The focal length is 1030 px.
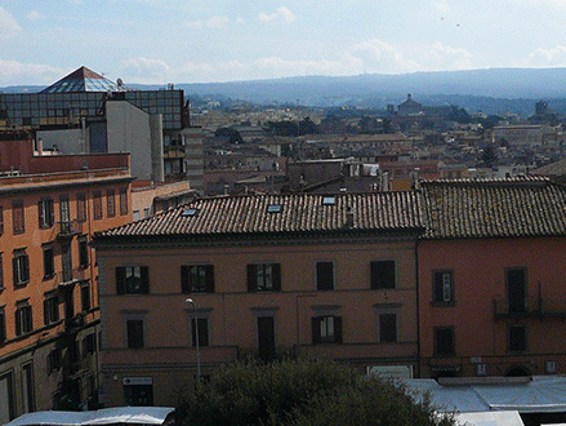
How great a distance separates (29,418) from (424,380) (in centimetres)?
1537

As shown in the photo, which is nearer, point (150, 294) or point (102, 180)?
point (150, 294)

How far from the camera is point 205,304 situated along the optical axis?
42940 millimetres

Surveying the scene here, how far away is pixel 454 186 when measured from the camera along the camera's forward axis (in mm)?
46619

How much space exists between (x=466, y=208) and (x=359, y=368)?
8457 millimetres

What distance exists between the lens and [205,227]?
43488 mm

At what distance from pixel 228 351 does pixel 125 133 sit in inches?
1567

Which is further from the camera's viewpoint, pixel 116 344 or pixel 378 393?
pixel 116 344

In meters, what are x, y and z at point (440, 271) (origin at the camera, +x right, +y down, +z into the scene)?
(6.51, 2.43, 42.07)

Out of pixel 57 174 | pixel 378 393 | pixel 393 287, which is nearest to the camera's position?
pixel 378 393

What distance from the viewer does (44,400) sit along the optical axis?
48.1 metres

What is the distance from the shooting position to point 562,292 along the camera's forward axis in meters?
41.5

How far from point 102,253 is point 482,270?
623 inches

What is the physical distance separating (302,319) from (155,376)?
660cm

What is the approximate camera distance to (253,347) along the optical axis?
42806 millimetres

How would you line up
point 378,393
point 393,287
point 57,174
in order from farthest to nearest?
point 57,174 → point 393,287 → point 378,393

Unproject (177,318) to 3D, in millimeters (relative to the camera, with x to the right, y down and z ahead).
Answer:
(-4361, 4377, 43190)

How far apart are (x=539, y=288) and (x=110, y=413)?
1773 centimetres

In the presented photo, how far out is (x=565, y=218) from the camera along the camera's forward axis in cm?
4222

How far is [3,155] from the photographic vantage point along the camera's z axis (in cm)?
6212

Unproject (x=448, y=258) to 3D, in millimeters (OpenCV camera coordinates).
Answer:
(6807, 1891, 41926)

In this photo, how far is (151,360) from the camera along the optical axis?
4333 cm
